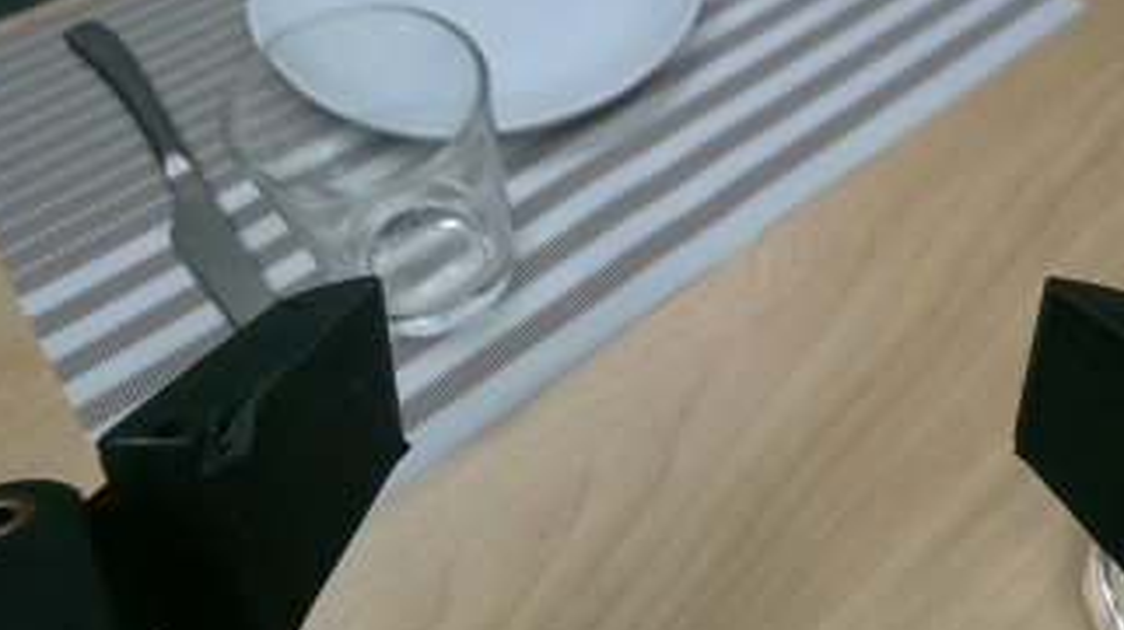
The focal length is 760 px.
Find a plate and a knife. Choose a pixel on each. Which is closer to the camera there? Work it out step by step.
Plate: at (519, 5), depth ≈ 35.2 cm
Knife: at (208, 243), depth ≈ 28.8 cm
Compare the depths: 28.8 < 35.2
Answer: knife
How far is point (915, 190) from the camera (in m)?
0.309
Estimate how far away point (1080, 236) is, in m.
0.302
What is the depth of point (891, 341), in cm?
27.3
